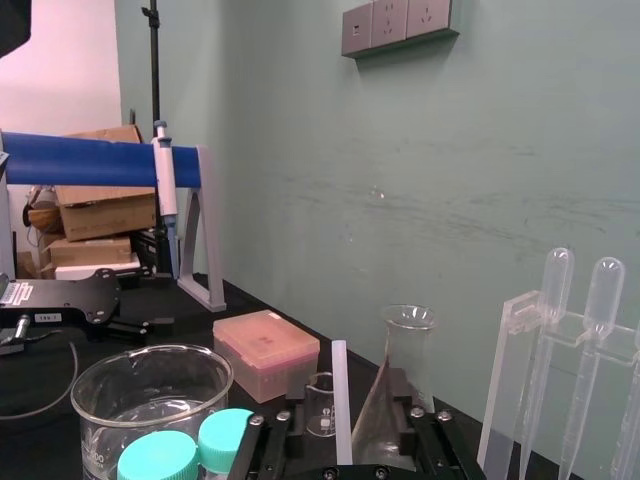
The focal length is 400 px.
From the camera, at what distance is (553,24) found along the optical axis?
0.563m

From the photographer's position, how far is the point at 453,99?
2.276 ft

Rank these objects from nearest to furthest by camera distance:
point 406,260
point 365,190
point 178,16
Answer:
1. point 406,260
2. point 365,190
3. point 178,16

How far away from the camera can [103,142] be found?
1.872 ft

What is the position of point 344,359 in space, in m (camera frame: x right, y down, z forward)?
(0.010, 0.053, 0.183)

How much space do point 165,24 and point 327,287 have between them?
1480 mm

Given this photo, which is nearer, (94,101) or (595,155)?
(595,155)

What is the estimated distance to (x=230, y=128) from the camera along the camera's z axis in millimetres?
1337

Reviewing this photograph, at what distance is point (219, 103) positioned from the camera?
1.380 m

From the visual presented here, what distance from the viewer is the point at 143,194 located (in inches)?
70.12

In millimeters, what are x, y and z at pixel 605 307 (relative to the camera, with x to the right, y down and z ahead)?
(142, 31, 197)

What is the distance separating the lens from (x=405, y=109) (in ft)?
2.539

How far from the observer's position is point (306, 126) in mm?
1020

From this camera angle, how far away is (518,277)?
0.632m

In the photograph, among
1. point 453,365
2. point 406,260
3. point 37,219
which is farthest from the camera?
point 37,219

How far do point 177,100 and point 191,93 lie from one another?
15.5cm

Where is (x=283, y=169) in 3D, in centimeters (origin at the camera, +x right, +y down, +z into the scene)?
(-11.4, -21.7, 111.3)

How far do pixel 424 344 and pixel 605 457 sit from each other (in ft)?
1.562

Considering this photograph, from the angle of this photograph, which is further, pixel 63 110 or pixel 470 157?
pixel 63 110

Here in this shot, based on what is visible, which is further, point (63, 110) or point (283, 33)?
point (63, 110)

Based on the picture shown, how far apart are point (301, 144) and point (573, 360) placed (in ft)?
2.524

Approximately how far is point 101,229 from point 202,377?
1.691 meters

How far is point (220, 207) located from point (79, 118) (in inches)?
61.47
